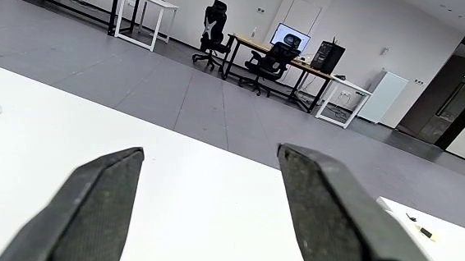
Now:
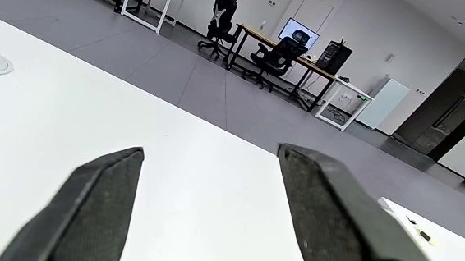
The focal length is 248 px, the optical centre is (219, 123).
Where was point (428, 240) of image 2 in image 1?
[429, 236]
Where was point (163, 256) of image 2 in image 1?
out of view
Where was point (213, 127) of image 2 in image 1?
[201, 145]
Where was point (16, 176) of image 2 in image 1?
[4, 216]
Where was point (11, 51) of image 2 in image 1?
out of view
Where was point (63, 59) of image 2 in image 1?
[50, 95]
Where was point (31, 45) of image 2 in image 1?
[19, 85]
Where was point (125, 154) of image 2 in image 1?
on the gripper
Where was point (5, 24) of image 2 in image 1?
out of view
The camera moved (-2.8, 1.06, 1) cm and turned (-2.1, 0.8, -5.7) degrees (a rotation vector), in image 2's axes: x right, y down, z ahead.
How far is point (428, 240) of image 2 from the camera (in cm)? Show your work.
In image 1: (429, 236)
Lens distortion: small
Without the rotation = (429, 236) rotated by (2.1, -0.8, 5.7) degrees = (408, 243)
Shift in x = 408 − 428 = -20 px
Pixels from centre = 408 − 219 = 189 px
Depth = (focal length × move right − pixels from centre × move ahead) / shift = (248 × (-2.8) − 189 × 1) / (-20) = (-694.4 − 189) / (-20) = -883.4 / (-20) = 44.2 cm
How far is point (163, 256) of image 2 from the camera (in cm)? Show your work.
In image 1: out of view, so can't triangulate
Estimated depth ≈ 19.9 cm
